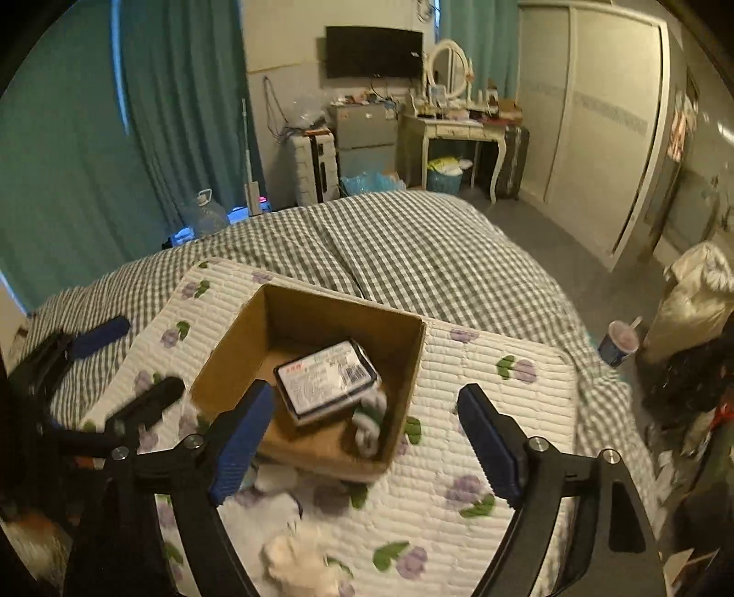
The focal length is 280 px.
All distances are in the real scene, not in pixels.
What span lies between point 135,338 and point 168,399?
0.452 metres

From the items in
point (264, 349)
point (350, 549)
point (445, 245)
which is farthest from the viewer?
point (445, 245)

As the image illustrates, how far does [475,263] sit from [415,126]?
1.688m

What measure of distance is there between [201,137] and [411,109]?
1.577 metres

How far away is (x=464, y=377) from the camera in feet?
1.258

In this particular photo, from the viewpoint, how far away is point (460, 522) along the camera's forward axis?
25.4 cm

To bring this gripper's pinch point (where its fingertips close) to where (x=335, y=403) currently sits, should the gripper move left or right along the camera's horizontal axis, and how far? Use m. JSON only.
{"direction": "left", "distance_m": 0.036}

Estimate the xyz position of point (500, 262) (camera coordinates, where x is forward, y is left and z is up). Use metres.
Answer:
(0.515, -0.269, 0.090)

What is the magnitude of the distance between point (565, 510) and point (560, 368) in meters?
0.230

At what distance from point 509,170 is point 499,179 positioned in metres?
0.129

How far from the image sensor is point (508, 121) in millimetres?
1649

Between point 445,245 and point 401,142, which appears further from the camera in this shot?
point 401,142

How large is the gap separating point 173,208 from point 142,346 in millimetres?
1985

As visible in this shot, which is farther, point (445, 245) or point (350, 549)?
point (445, 245)

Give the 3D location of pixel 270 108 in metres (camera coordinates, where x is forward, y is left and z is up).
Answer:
(1.571, 0.680, 1.423)

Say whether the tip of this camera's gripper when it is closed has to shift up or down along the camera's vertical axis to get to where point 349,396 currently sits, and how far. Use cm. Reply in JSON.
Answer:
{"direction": "down", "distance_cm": 6.8}

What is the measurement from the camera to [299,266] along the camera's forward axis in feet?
1.749

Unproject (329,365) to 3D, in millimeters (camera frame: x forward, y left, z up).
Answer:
(345, 45, -72)

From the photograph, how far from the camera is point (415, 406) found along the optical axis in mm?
366

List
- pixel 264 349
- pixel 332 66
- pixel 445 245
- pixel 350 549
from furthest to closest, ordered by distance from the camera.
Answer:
pixel 332 66 → pixel 445 245 → pixel 264 349 → pixel 350 549

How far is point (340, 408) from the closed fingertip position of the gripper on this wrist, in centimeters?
20.9

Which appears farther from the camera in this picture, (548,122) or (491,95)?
(491,95)

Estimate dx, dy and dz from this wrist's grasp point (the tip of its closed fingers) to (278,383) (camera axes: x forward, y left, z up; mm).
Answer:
(195, 107, -55)

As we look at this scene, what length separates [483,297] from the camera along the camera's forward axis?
0.472 meters

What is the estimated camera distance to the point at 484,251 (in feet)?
1.769

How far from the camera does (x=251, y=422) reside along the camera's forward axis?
96mm

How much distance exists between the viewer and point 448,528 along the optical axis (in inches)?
9.90
